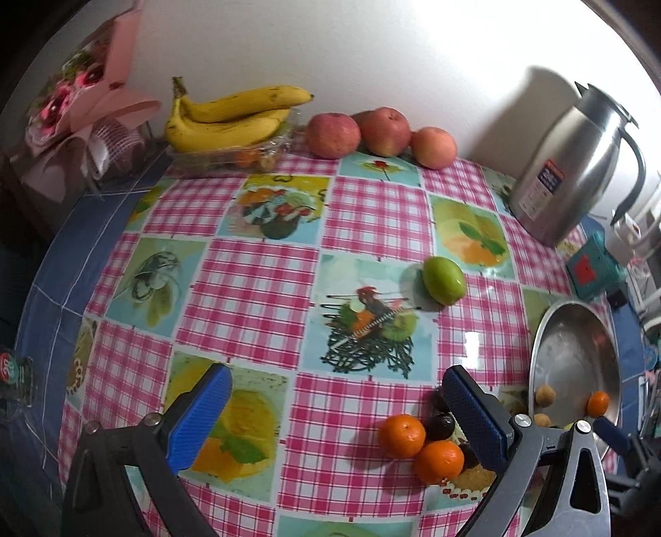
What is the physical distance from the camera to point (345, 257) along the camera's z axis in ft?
0.84

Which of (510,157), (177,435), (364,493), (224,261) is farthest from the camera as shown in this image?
(510,157)

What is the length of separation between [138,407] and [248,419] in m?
0.12

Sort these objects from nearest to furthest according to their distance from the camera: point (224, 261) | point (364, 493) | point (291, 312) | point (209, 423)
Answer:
1. point (209, 423)
2. point (364, 493)
3. point (291, 312)
4. point (224, 261)

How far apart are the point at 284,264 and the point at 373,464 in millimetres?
202

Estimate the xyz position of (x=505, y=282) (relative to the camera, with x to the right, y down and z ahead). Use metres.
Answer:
(0.204, -0.010, 0.255)

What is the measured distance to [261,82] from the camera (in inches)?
11.59

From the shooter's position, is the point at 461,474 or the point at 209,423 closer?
the point at 209,423

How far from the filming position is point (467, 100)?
0.28 meters

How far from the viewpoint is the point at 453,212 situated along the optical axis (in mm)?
295

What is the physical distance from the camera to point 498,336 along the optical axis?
0.736ft

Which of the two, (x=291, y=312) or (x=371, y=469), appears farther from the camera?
(x=291, y=312)

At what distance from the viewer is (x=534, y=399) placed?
189 mm

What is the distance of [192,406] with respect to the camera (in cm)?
7.5

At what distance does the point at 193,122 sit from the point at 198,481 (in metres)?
0.44

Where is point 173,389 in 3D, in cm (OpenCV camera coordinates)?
(-14.8, 9.1, 18.6)

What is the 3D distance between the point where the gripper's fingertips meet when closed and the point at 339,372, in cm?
8.3

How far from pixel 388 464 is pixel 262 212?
0.29m

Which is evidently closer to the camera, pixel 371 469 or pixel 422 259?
pixel 371 469

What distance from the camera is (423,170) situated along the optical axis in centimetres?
34.0

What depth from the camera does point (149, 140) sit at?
342mm

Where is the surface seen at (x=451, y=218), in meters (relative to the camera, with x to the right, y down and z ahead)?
(0.148, -0.092, 0.289)

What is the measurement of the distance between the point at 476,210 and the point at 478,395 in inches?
12.08

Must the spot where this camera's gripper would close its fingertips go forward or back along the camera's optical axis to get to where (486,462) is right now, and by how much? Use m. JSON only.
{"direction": "back", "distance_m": 0.070}

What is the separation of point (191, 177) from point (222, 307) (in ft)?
0.77

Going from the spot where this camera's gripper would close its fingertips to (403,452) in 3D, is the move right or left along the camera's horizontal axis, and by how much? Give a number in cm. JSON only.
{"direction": "right", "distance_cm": 5.0}

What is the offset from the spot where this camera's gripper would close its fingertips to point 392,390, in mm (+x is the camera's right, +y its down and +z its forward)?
(49, 50, 70)
